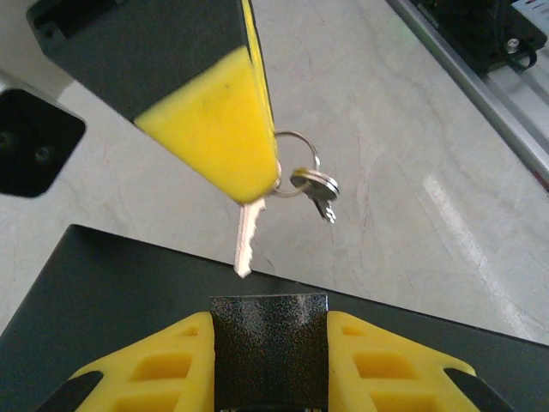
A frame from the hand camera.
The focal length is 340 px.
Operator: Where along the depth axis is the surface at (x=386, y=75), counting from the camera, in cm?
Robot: 36.4
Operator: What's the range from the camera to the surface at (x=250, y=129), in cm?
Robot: 9.2
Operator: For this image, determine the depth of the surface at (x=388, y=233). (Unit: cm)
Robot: 29.0
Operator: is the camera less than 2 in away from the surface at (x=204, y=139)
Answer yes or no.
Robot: no
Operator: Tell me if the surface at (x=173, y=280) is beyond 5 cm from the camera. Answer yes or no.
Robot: yes
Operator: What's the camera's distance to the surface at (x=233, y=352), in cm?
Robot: 8.3
